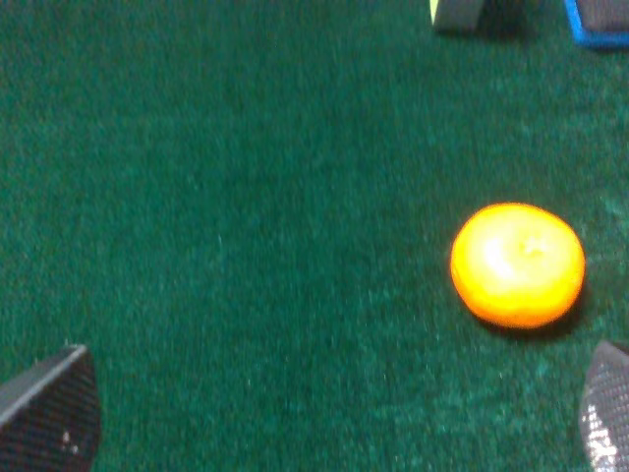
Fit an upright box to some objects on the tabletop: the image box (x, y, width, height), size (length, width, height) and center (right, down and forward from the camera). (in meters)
orange tangerine: [450, 203, 136, 125], [0.070, 0.069, 0.056], [0.117, 0.021, 0.361] m

